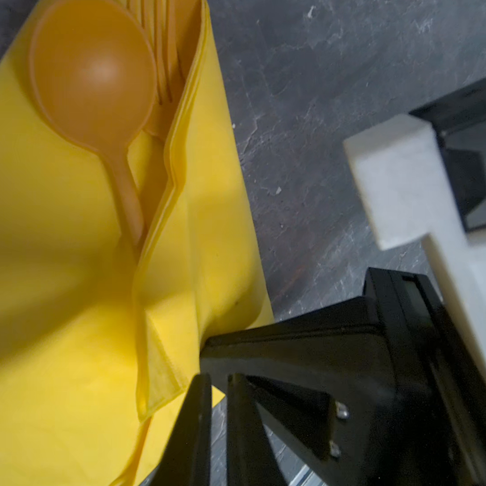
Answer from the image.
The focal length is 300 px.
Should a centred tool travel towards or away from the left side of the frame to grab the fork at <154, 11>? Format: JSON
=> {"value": "towards"}
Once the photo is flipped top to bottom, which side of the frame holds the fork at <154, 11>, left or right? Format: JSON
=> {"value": "left"}
